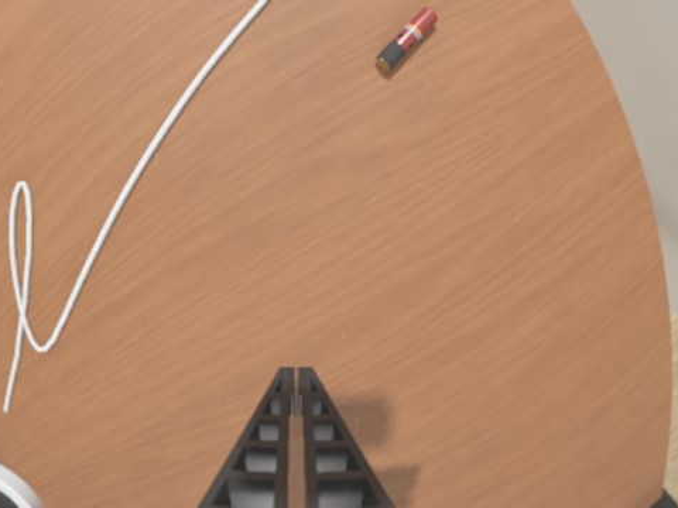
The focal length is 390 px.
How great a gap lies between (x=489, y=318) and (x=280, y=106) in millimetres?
182

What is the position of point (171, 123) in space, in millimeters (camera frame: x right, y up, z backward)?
(-89, 71, -186)

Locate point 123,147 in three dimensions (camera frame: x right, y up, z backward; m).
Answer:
(-0.120, 0.061, -0.188)

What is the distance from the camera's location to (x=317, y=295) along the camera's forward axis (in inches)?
8.72

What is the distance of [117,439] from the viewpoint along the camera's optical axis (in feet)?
0.771

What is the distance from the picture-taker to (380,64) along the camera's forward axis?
190 mm

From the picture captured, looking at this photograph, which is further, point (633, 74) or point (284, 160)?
point (633, 74)

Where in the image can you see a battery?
[407, 38]

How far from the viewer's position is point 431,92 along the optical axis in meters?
0.200

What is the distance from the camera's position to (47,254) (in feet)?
0.643

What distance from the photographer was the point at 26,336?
0.207m

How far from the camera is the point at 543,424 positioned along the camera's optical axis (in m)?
0.272

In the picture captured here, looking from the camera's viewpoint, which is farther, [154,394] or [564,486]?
[564,486]

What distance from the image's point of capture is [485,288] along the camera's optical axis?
233mm

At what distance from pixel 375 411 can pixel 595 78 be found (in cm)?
27.5

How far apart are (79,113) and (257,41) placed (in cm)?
11.2

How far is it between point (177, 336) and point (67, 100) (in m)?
0.161
